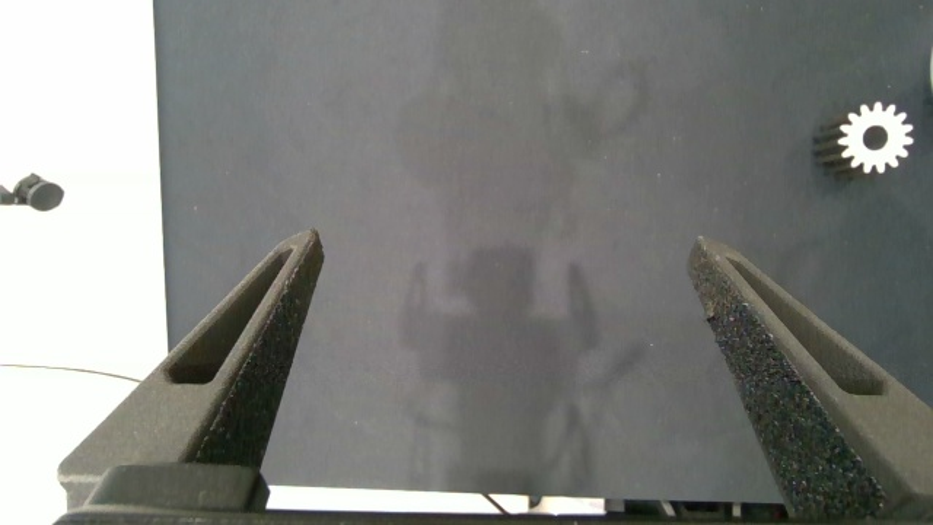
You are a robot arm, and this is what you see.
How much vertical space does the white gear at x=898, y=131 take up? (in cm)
roughly 2.7 centimeters
